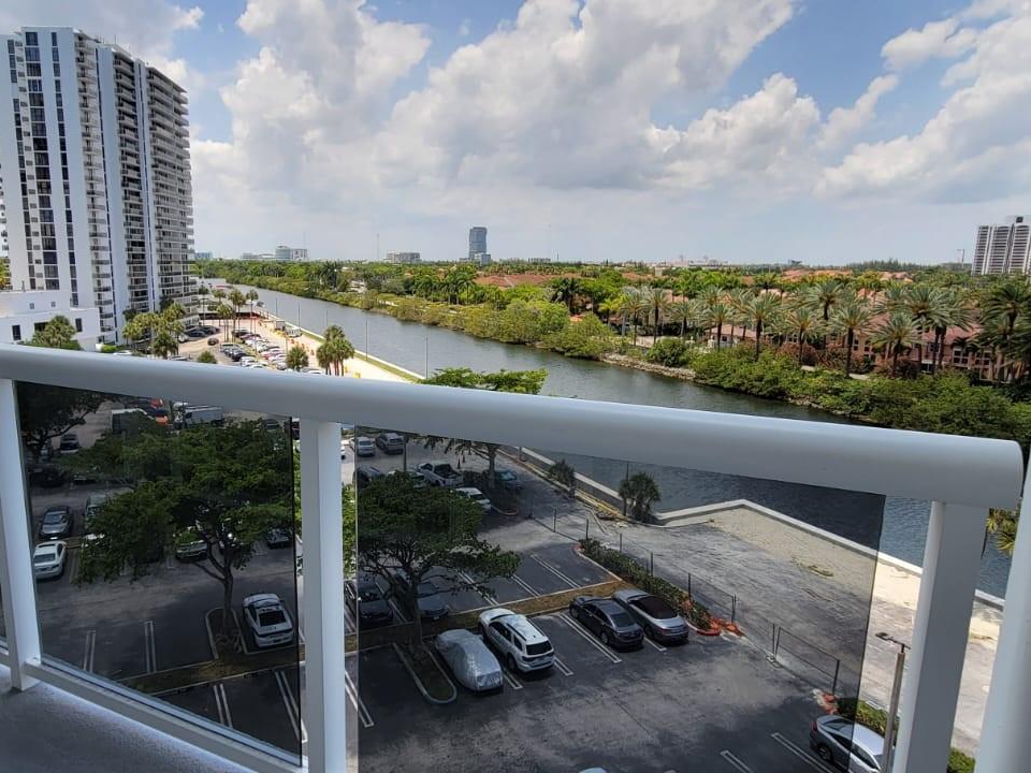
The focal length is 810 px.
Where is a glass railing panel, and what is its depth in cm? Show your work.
Location: (169, 550)
Endpoints: (78, 392), (289, 753)
Apparent size = √((289 - 78)² + (753 - 392)²) = 418 px
True size ≈ 120.3 cm
Depth = focal length × true size / apparent size = 810 × 120.3 / 418 = 233.1 cm
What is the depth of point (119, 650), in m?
2.52
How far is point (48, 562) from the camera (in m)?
2.62
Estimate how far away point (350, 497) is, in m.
2.03
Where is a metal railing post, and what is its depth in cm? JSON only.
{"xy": [10, 528], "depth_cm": 260.6}
